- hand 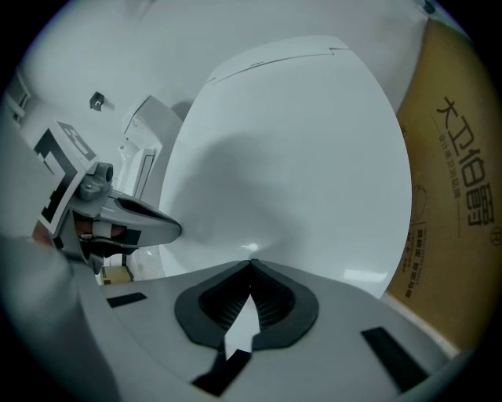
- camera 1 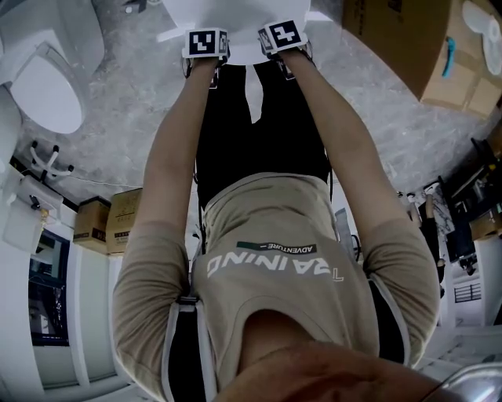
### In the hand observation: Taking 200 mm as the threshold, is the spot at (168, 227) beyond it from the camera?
no

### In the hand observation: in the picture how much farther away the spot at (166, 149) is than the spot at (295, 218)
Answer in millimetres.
Close to 448 mm.

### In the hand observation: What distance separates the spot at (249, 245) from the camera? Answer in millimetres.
Around 122 mm.

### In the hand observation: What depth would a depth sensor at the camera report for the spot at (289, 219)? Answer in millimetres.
Depth: 112 mm.

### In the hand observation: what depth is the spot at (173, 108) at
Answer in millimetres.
Depth: 638 mm.

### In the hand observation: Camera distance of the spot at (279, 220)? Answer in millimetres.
Around 115 mm.

